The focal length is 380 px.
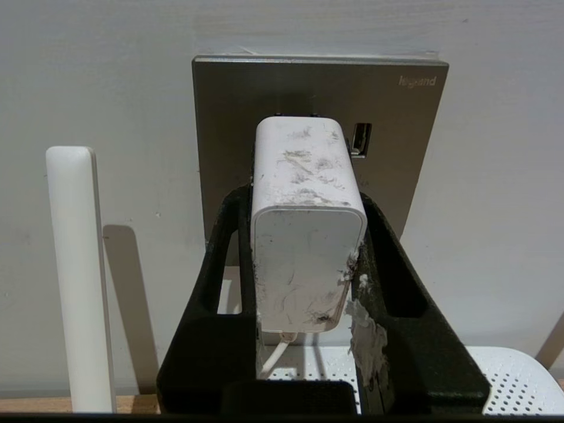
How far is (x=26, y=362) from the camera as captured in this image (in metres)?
0.20

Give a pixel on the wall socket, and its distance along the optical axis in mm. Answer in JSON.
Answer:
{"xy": [265, 100], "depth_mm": 127}

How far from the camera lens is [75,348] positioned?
0.390ft

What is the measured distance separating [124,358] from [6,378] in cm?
7.0

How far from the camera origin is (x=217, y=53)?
0.13 m

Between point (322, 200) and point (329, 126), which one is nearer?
point (322, 200)

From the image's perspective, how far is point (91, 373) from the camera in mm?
122

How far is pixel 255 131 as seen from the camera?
13.3cm

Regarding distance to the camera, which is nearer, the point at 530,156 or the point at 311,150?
the point at 311,150

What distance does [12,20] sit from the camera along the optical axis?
116 millimetres

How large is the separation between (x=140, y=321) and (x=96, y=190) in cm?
10.0

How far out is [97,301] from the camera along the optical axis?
11.8 cm

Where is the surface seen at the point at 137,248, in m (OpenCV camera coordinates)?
(-0.064, 0.017, 0.167)

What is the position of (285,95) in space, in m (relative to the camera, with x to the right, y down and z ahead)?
(0.001, -0.038, 0.127)

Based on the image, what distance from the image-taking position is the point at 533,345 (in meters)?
0.23

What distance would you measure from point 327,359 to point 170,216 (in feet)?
0.38

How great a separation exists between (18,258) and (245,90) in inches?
5.02

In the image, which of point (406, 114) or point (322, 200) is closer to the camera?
point (322, 200)
